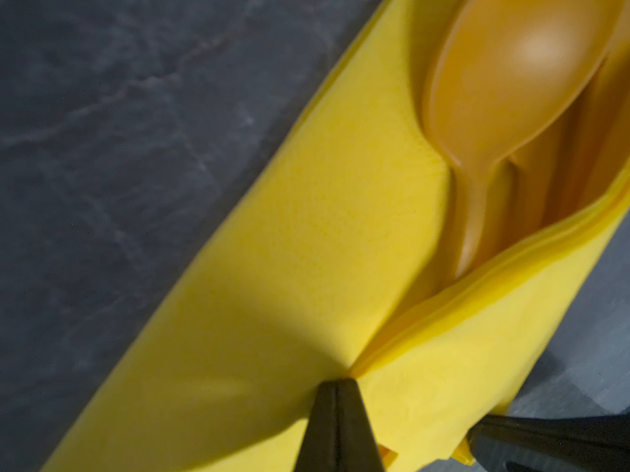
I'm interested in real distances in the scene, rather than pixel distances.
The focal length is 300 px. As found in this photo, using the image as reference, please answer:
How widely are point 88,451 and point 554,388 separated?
244mm

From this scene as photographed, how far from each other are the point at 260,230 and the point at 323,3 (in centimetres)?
4.1

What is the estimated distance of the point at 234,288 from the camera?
0.067 metres

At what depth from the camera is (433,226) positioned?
0.079 metres

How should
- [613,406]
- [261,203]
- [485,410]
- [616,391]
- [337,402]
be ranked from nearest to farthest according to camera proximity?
[261,203] → [337,402] → [485,410] → [616,391] → [613,406]

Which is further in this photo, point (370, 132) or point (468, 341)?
point (468, 341)

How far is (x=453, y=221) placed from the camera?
80 mm

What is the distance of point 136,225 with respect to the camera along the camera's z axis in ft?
0.187

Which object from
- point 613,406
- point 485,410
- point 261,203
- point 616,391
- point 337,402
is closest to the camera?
point 261,203

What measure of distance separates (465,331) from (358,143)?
0.067 meters

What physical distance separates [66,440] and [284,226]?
2.57 inches

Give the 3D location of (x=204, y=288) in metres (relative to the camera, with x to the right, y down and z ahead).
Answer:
(-0.023, 0.010, 0.065)

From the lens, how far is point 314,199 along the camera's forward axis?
0.065 meters

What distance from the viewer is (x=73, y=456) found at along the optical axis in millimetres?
71

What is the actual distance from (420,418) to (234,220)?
3.90 inches

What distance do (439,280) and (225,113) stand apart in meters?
0.071

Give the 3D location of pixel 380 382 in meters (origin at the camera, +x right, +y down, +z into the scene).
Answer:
(0.021, 0.044, 0.095)

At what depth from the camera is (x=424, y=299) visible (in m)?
0.089

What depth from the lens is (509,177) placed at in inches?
3.07

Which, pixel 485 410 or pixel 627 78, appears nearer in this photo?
pixel 627 78

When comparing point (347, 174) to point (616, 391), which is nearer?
point (347, 174)

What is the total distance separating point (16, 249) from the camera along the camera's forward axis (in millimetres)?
52

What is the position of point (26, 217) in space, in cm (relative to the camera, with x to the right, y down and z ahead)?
(-4.6, -0.3, 5.1)
